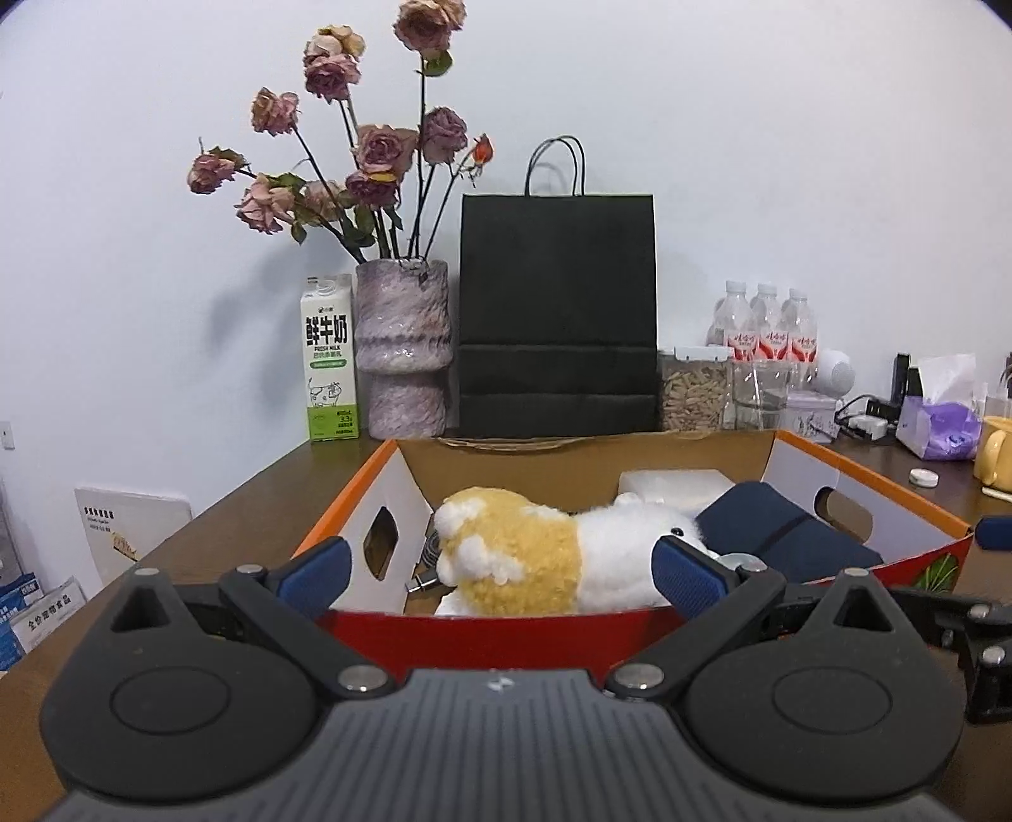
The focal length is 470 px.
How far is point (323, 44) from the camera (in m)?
0.398
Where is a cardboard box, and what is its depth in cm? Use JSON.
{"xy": [867, 490], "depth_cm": 24.3}
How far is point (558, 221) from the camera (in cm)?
56.4
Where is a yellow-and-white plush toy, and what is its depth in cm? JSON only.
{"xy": [538, 551], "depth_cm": 18.6}
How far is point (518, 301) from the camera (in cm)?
58.7
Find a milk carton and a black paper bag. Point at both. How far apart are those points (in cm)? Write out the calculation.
Milk carton: at (329, 361), depth ≈ 62.0 cm
Black paper bag: at (557, 317), depth ≈ 58.6 cm
Offset in the image plane ≈ 31.2 cm
Depth offset = 62.0 − 58.6 = 3.4 cm
Straight-line distance = √(offset in the image plane² + depth offset²) = √(31.2² + 3.4²) = 31.4 cm
